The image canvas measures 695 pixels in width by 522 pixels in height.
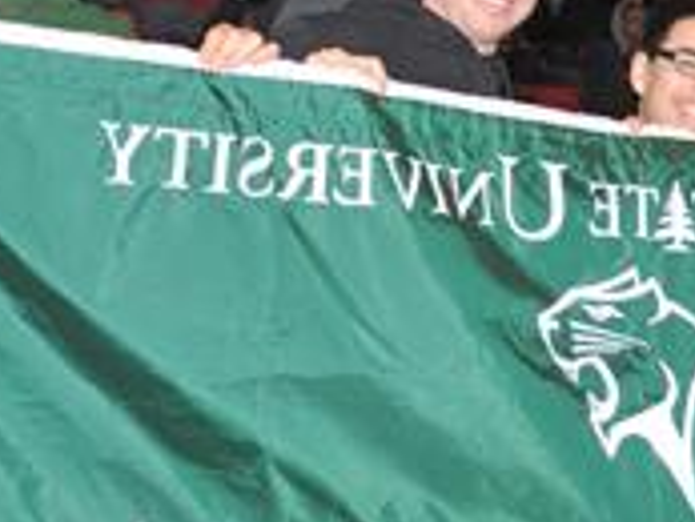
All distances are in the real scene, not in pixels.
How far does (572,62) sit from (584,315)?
933 cm

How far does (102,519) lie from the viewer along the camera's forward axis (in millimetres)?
3110

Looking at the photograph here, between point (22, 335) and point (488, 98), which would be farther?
point (488, 98)

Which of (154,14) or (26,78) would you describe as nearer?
(26,78)

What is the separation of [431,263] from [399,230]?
7 cm

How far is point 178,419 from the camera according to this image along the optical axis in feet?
10.5

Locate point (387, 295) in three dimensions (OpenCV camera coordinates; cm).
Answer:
(6, 5, 339)

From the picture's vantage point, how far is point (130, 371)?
3.19 meters

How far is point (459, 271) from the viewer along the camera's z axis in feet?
11.4

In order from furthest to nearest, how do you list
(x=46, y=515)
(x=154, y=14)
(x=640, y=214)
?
(x=154, y=14)
(x=640, y=214)
(x=46, y=515)

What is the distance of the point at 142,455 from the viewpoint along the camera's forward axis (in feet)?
10.4

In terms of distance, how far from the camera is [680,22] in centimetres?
412

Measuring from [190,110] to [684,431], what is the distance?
2.89 feet

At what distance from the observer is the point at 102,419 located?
315 centimetres

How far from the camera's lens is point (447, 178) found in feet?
11.6

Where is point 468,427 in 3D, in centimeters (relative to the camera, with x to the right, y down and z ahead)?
(17, 24, 339)

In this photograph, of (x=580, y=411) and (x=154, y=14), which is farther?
(x=154, y=14)

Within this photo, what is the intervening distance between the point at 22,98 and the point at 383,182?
537 millimetres

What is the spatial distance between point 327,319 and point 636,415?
0.51 m

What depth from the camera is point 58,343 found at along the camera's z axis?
3.16 metres

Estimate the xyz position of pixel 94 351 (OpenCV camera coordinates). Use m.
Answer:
(-0.33, 0.12, 3.18)

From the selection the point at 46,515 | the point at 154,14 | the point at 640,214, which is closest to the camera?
the point at 46,515

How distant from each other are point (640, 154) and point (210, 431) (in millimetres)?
920
